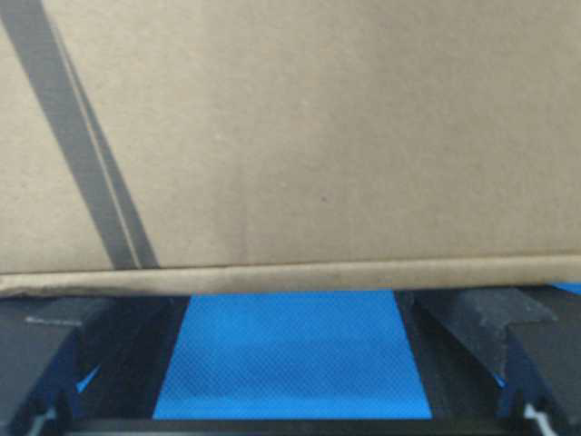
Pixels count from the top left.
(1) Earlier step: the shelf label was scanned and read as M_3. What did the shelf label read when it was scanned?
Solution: M_3
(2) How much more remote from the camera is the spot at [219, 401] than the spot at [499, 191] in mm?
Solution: 98
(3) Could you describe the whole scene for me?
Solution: Plain brown cardboard with slanted grey stripes on its left side fills the upper part of the view. Below its edge is a blue textured surface, with dark, blurry gripper parts at both bottom corners.
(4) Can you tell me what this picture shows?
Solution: It shows a close-up of a brown cardboard surface, likely a box, with a blue textured surface and dark gripper parts below it.
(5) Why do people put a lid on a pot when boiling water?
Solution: A lid keeps the heat in, so the water boils faster.
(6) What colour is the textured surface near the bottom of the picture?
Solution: Bright blue
